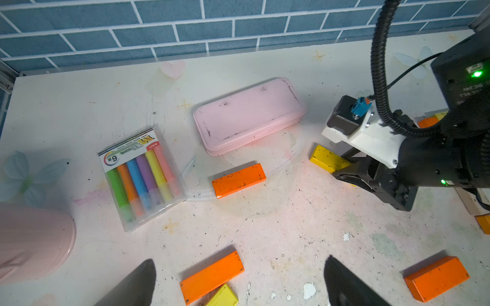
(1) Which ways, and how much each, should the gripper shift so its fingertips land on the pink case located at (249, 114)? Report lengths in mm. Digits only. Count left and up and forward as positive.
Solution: (-17, 21, 250)
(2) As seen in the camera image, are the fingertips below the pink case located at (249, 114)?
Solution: yes
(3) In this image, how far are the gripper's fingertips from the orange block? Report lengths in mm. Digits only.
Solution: 192
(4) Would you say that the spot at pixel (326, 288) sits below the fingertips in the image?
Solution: yes
